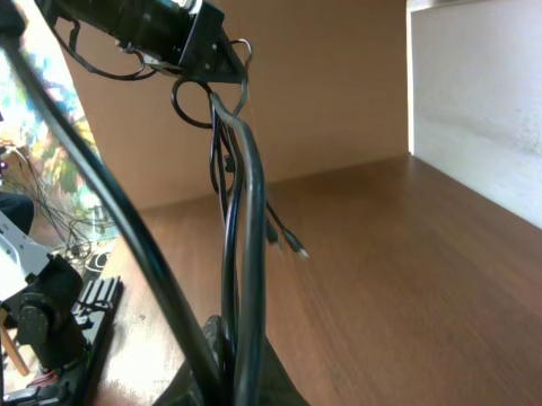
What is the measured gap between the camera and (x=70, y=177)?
2546mm

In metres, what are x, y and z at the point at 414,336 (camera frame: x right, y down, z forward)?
(0.183, 0.172, 0.487)

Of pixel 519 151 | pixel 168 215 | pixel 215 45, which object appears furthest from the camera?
pixel 168 215

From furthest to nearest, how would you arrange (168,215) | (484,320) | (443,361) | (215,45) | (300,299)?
(168,215) > (300,299) > (484,320) > (443,361) > (215,45)

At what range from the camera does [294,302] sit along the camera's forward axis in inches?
22.58

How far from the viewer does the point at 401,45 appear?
94.5 cm

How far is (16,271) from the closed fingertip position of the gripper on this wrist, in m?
0.417

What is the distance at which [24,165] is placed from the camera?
238.5 cm

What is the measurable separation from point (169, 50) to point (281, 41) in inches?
24.02

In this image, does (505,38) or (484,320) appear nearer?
(484,320)

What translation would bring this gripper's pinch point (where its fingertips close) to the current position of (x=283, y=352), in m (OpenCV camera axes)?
(0.025, 0.164, 0.395)

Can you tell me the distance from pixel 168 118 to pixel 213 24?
24.21 inches

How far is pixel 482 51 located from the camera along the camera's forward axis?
0.708m

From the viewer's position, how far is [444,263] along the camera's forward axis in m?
0.611

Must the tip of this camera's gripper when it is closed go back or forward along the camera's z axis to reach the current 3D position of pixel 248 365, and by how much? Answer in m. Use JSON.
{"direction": "back", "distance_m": 0.026}

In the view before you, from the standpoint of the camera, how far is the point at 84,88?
85.1cm

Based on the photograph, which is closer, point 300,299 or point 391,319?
point 391,319

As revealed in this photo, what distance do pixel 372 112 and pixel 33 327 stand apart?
0.901m

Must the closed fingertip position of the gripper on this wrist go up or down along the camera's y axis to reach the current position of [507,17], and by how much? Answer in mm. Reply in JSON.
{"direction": "up", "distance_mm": 343}

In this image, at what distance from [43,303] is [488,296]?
0.584 meters

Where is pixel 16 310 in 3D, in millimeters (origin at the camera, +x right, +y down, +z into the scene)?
(-307, 130, 413)

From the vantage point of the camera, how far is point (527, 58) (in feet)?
2.020

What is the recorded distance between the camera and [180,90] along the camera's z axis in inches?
35.31

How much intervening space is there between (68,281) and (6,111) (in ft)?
8.235

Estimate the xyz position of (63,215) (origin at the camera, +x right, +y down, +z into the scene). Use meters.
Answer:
(-1.539, 0.096, 2.587)

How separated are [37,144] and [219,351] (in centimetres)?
288.7

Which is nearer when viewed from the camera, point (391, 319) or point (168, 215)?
point (391, 319)
